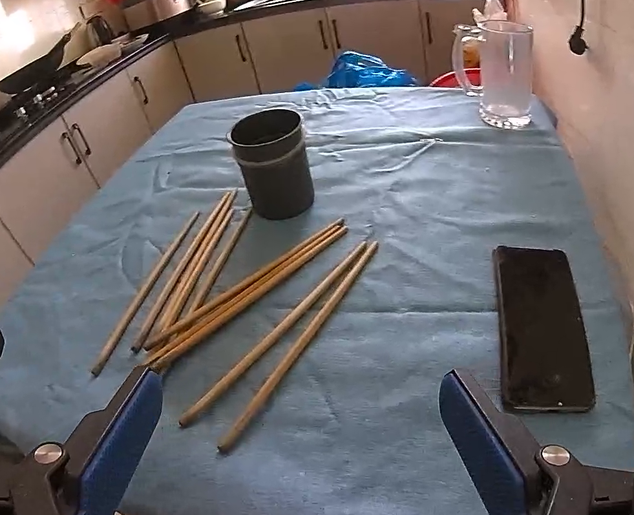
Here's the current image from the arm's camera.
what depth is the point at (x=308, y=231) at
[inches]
16.6 in.
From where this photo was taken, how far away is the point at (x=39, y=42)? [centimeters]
131.9 cm.
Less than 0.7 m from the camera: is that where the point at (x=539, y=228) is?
Yes.
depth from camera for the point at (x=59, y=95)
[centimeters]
113.8 cm.
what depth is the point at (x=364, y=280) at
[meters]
0.359 m.
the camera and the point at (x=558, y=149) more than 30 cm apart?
Yes.
